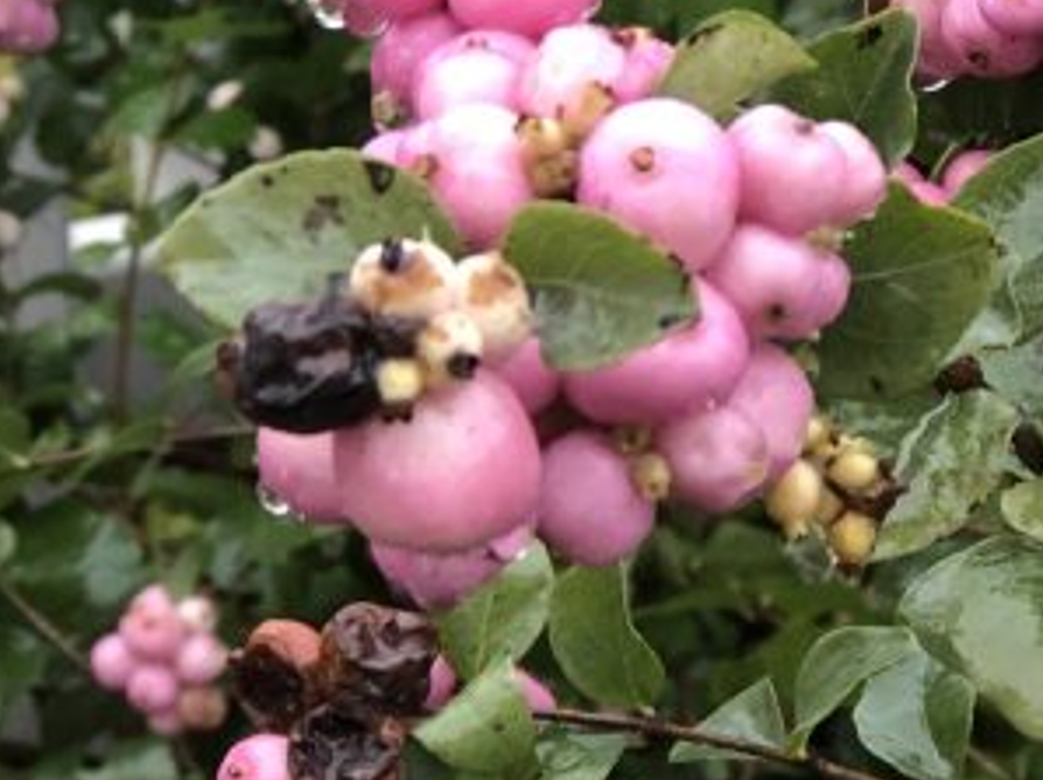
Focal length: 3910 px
What is the true 3D distance from the pale pink berry located at (x=442, y=470) to the green leaf located at (x=292, y=229)? Answer in m. A rough figure will do. Return JSON.
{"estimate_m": 0.02}

Please identify which of the green leaf located at (x=292, y=229) and the brown stem located at (x=824, y=774) is nearest the camera. Return JSON.
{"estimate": "green leaf"}

